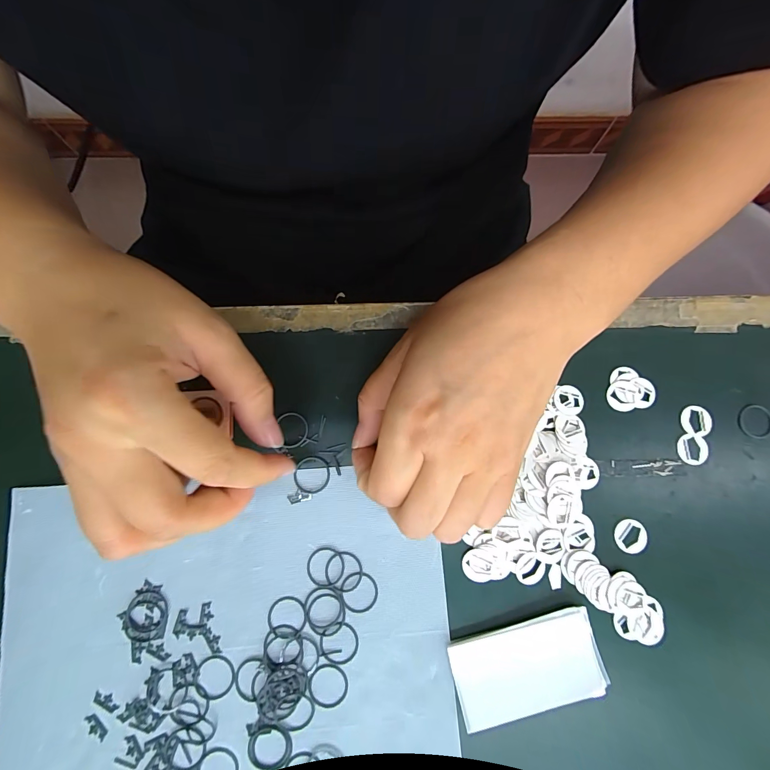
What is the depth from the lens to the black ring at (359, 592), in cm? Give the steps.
Opposite edges: (359, 571), (359, 613)
True size across the view ≈ 2.3 cm
Size in the image = 613 - 571 = 42 px
Focal length ≈ 370 px
Depth = focal length × true size / size in the image = 370 × 2.3 / 42 = 20.3 cm
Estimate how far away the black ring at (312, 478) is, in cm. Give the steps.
Opposite edges: (313, 455), (313, 494)
True size across the view ≈ 2.2 cm
Size in the image = 494 - 455 = 39 px
Depth = focal length × true size / size in the image = 370 × 2.2 / 39 = 20.9 cm
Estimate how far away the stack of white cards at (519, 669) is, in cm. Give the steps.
Opposite edges: (455, 691), (598, 650)
True size across the view ≈ 7.8 cm
Size in the image = √((598 - 455)² + (691 - 650)²) = 149 px
Depth = focal length × true size / size in the image = 370 × 7.8 / 149 = 19.4 cm
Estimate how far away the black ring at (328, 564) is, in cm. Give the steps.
Opposite edges: (326, 546), (326, 586)
True size across the view ≈ 2.2 cm
Size in the image = 586 - 546 = 40 px
Depth = focal length × true size / size in the image = 370 × 2.2 / 40 = 20.4 cm
